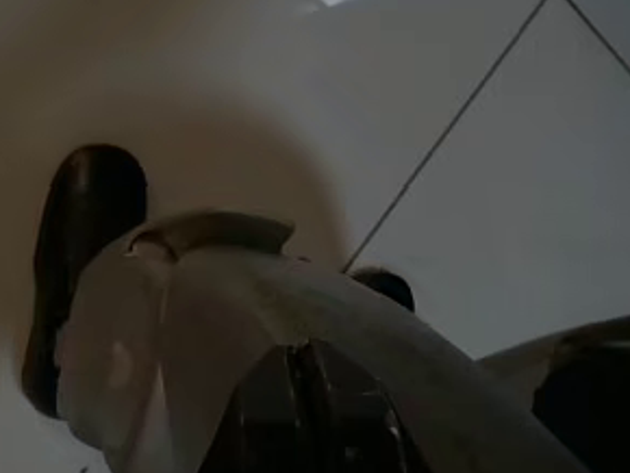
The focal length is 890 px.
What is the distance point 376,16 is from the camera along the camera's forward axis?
0.694 metres

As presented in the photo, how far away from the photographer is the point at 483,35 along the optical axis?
0.727 metres

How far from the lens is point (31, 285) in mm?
624

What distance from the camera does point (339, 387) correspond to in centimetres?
9.7

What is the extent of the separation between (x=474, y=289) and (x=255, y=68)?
26.1 centimetres

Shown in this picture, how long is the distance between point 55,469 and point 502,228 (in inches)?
16.18

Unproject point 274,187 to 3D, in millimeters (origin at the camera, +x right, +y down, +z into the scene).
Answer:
(-32, -37, 683)

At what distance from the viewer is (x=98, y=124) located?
0.629 m

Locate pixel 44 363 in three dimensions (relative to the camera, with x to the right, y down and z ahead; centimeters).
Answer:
(-19.7, 9.3, 63.0)

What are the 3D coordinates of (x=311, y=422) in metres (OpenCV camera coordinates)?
(0.000, 0.020, 0.092)

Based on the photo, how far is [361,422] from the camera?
0.295 feet

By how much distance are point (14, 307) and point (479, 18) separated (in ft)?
1.388

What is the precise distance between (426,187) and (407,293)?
0.288 ft

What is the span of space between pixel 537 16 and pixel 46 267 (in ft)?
1.441

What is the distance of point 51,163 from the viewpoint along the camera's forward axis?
620mm

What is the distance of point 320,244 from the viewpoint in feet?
2.301

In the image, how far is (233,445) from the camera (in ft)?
0.288

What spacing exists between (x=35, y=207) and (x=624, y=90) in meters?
0.505
